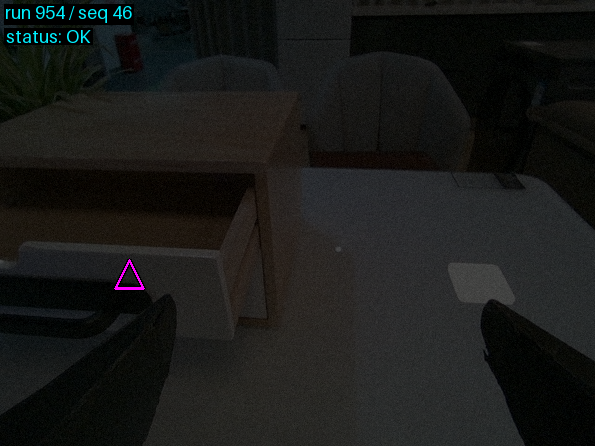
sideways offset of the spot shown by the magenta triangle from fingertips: Left by 12.2 centimeters
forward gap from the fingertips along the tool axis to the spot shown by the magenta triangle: 12.4 centimeters
